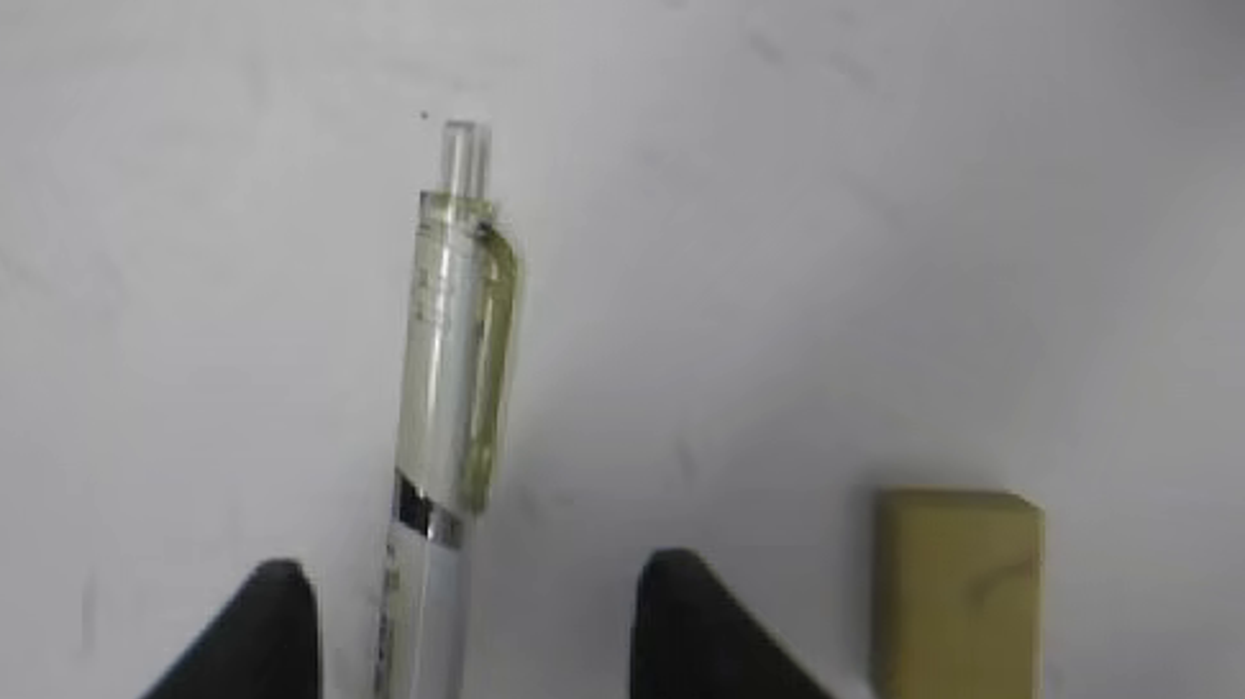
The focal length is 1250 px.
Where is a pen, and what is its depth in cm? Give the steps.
Pixel: (459, 300)
Edges: (386, 583), (468, 592)
Size in the image = √((468 - 386)² + (592 - 583)²) = 82 px
Actual size ≈ 1.3 cm
Depth = focal length × actual size / size in the image = 1250 × 1.3 / 82 = 19.8 cm
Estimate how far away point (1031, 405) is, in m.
0.199
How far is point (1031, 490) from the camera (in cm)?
20.0
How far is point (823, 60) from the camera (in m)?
0.195
